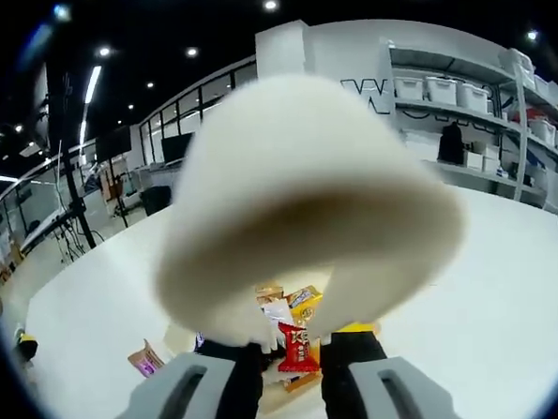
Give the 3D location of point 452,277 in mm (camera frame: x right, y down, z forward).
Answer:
(251, 95, 191)

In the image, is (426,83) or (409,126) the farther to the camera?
(409,126)

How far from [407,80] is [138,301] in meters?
2.167

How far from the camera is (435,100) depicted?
3.716 feet

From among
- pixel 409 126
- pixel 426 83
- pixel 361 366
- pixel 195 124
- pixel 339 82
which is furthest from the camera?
pixel 195 124

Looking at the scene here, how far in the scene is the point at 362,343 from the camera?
6.2cm

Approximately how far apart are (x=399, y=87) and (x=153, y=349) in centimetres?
212.8

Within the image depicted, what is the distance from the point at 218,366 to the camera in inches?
1.96

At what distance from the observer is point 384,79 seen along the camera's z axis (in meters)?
1.708

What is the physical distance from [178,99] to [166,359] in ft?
17.289

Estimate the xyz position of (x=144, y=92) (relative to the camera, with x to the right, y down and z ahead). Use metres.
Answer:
(-3.107, -2.750, 3.183)

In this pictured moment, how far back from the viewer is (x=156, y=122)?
4491 millimetres

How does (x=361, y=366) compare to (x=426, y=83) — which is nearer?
(x=361, y=366)

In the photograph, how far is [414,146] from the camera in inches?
57.52

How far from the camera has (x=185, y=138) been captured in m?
2.456

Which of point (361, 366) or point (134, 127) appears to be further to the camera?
point (134, 127)

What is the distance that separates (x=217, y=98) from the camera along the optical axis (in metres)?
3.381

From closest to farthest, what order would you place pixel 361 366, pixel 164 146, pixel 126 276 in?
pixel 361 366 → pixel 126 276 → pixel 164 146

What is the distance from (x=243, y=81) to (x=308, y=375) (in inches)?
151.54

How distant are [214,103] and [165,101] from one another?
190.9 cm

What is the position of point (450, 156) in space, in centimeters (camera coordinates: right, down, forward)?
(174.9, -59.1, 141.3)

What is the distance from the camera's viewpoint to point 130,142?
183.3 cm

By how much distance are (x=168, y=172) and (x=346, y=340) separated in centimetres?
255.2
